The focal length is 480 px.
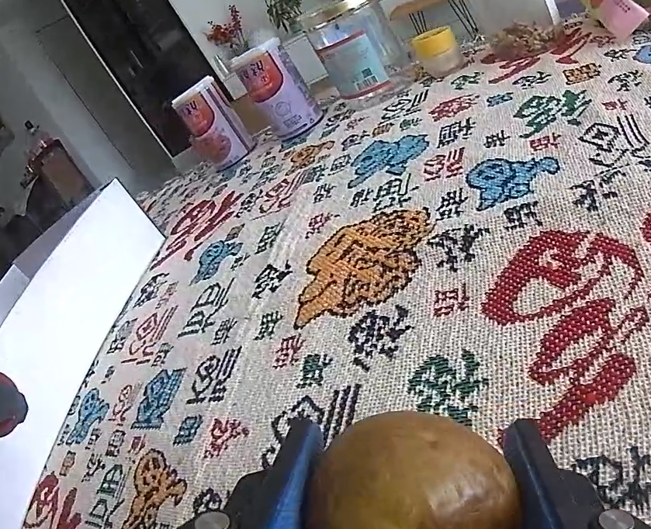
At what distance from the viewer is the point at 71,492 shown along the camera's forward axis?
0.954ft

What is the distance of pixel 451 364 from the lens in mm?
196

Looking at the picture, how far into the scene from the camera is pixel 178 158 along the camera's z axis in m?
3.625

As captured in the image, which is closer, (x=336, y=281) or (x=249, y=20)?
(x=336, y=281)

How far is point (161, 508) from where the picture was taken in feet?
0.747

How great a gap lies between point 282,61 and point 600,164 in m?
0.397

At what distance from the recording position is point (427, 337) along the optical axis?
0.216 m

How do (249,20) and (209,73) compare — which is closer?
(249,20)

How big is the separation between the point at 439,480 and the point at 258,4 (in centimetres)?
333.5

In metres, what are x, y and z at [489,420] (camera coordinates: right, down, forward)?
(0.061, 0.059, 0.166)

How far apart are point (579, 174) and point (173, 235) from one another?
44.8cm

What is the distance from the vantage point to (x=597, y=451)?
0.132 m

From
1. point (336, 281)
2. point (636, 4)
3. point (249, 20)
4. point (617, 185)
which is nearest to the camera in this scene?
point (617, 185)

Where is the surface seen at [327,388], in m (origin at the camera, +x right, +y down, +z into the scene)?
(0.000, 0.060, 0.229)

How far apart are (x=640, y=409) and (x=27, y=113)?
5157mm

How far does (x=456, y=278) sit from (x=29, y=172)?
5013 mm

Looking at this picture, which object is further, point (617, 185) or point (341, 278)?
point (341, 278)

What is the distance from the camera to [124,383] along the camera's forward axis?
0.357 m

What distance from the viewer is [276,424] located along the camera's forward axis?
0.229 metres

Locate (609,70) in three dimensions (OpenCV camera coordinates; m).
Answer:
(0.223, -0.168, 0.319)

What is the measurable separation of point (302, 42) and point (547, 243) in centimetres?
297.4

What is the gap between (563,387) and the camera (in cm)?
15.8

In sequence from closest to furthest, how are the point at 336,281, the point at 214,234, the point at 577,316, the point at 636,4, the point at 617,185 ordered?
the point at 577,316 → the point at 617,185 → the point at 336,281 → the point at 636,4 → the point at 214,234
